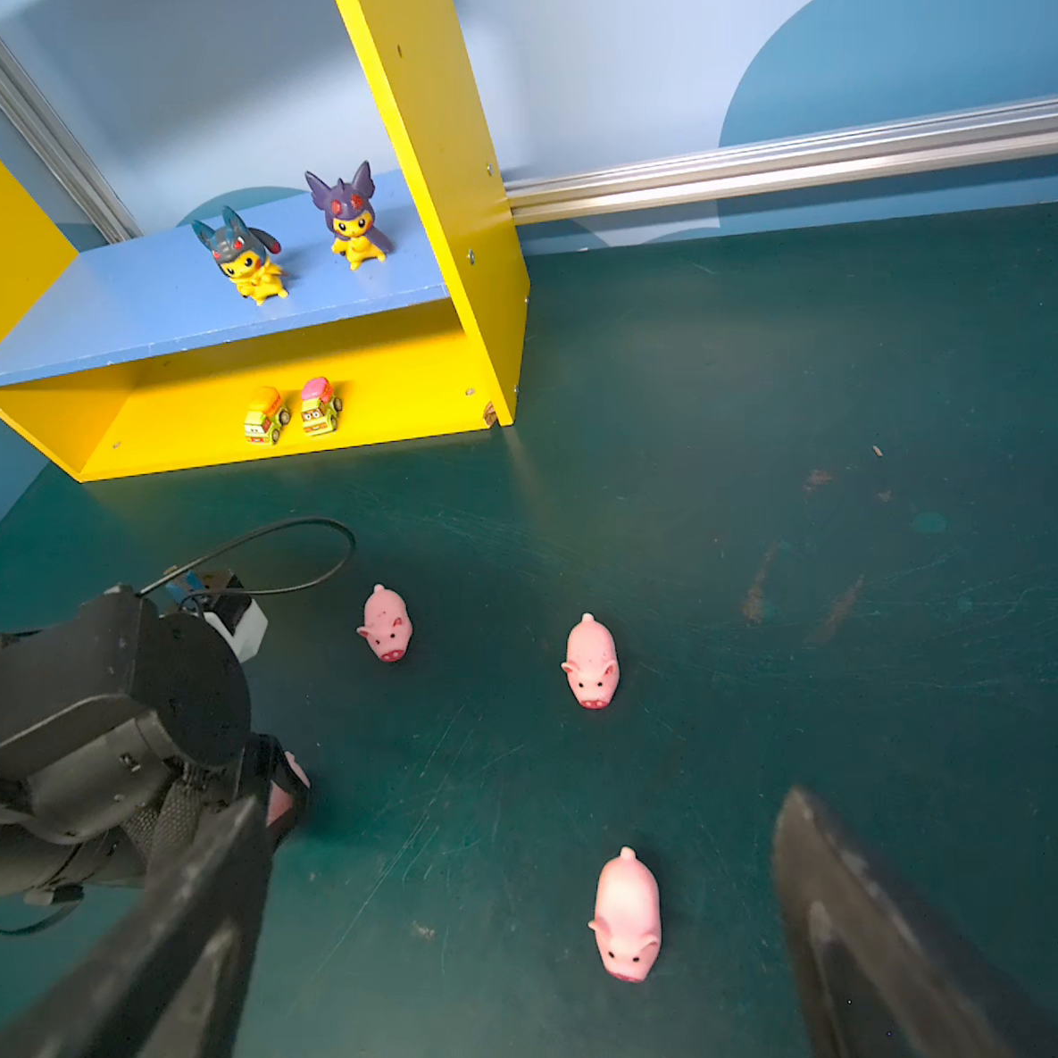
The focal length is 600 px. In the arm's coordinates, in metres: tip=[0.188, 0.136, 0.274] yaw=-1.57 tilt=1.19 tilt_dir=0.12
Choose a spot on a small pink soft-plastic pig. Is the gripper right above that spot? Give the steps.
Small pink soft-plastic pig: at (629, 912)
Spot straight below the gripper: (659, 979)
Offset right in the image ≈ -0.009 m
Offset up in the image ≈ 0.023 m
Image right, in the arm's axes = (cos(yaw), sin(yaw)) = (cos(-1.57), sin(-1.57)) = (0.001, -1.000)
Image up, in the arm's axes = (-sin(yaw), cos(yaw)) = (1.000, 0.001)
Move = offset right · image right + offset up · image up = -0.009 · (0.001, -1.000) + 0.023 · (1.000, 0.001) = (0.023, 0.009) m
Target = tip + move = (0.188, 0.136) + (0.023, 0.009) = (0.211, 0.145) m
Length of the move = √(0.023² + 0.009²) = 0.025 m
Lined up (within 0.02 m)? 0.025 ≥ 0.02, so no
